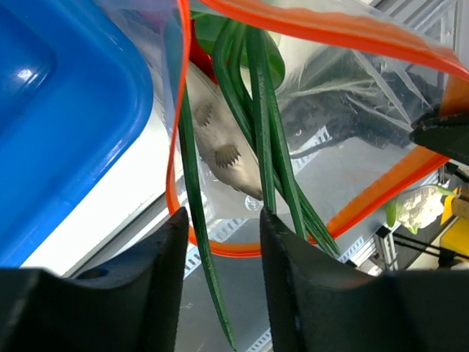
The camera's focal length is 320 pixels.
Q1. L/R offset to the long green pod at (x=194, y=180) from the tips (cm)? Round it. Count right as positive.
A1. -1

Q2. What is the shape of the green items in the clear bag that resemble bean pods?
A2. They are long, thin and slightly curved.

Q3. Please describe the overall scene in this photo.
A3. An open clear plastic bag with an orange-red edge holds several slender green items resembling bean pods, along with other objects. Black gripper fingers reach in from the bottom of the view, and part of a blue tray-like object lies to the left. A pale, cauliflower-like object is visible at the right.

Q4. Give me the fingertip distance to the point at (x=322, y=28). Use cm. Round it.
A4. 9

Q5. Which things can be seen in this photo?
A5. The view includes a clear bag with an orange-red edge, long green pods, a blue tray-like object, black gripper fingers and a pale cauliflower-like object.

